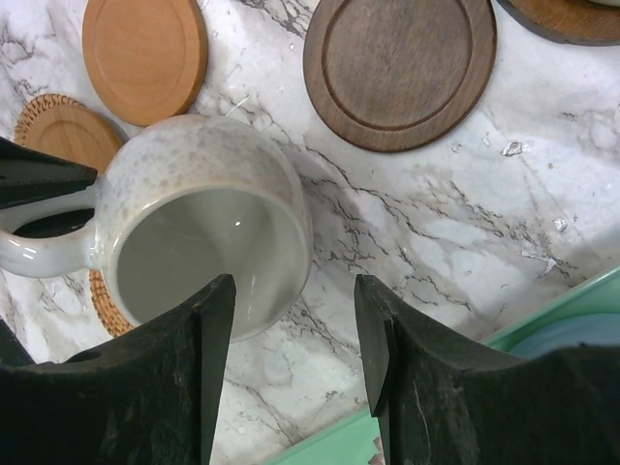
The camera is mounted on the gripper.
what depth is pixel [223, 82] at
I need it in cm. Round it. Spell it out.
Twenty-two centimetres
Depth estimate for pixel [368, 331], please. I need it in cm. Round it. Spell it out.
Twelve centimetres
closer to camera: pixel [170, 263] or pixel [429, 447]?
Pixel [429, 447]
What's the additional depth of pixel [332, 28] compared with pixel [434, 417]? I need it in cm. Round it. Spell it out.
Twelve centimetres
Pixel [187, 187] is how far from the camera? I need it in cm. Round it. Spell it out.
Thirteen centimetres
